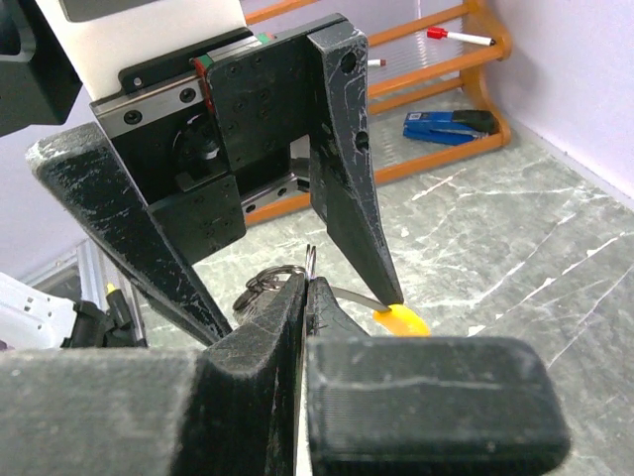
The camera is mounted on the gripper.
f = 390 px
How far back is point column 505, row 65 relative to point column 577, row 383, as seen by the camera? about 19.9 cm
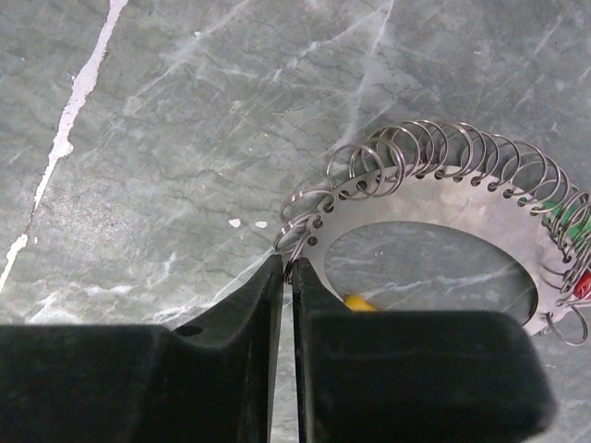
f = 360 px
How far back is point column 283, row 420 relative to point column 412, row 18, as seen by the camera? about 5.6 cm
